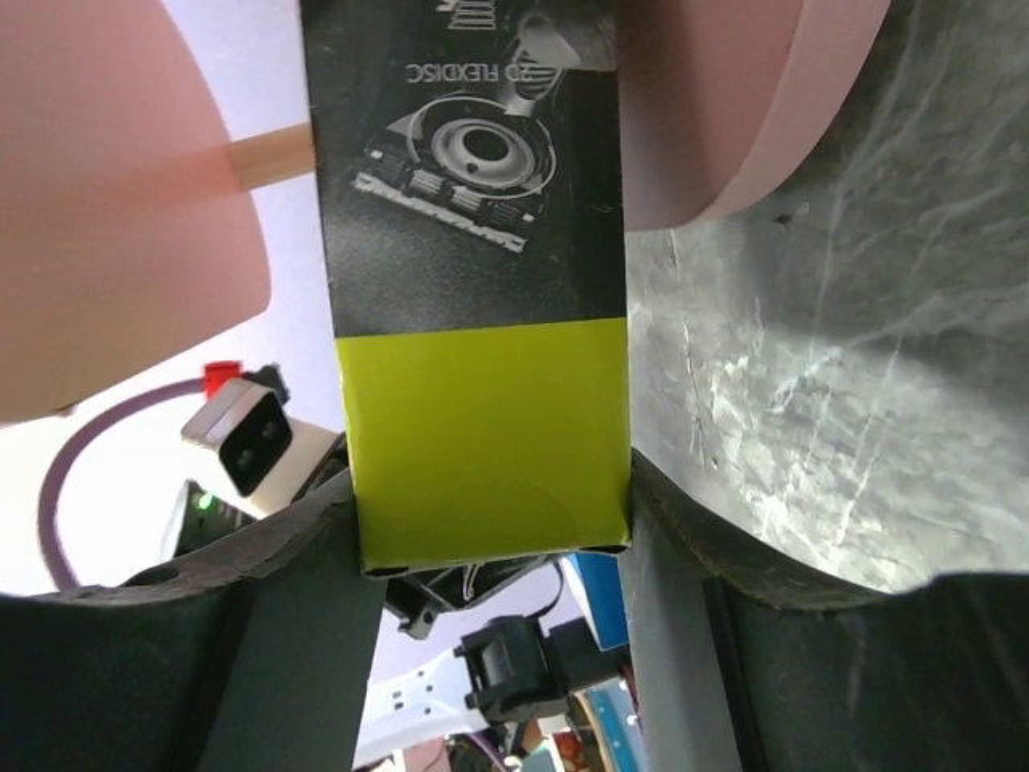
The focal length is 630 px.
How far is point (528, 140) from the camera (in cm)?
11.3
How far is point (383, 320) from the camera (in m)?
0.113
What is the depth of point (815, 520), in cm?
19.1
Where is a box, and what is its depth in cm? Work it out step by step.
Location: (467, 116)
Opposite edges: (330, 287), (622, 275)
Span in the image = √((622 − 330)² + (287 − 275)²) = 292 px
Physical span ≈ 5.3 cm
Distance from the camera = focal length × physical span / span in the image = 630 × 5.3 / 292 = 11.4 cm
